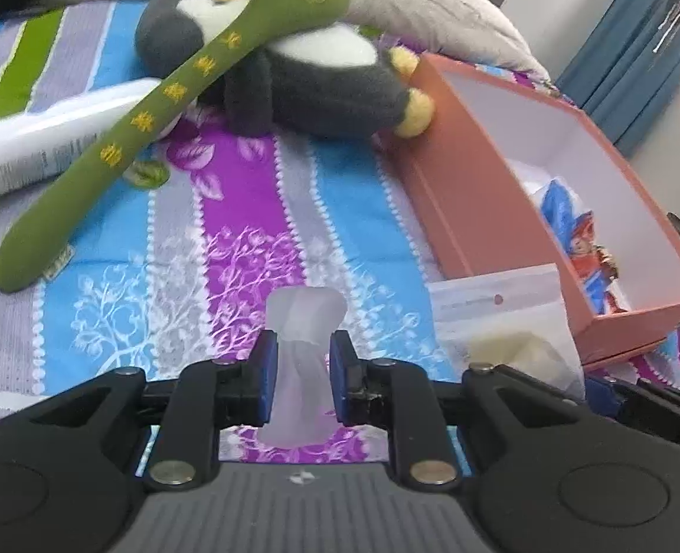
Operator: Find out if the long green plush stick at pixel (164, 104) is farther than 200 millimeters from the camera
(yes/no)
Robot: yes
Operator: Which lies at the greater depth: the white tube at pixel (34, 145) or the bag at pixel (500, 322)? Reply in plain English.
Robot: Farther: the white tube
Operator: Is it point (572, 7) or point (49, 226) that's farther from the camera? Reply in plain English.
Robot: It would be point (572, 7).
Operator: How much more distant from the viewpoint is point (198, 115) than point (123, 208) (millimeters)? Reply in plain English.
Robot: 90 millimeters, approximately.
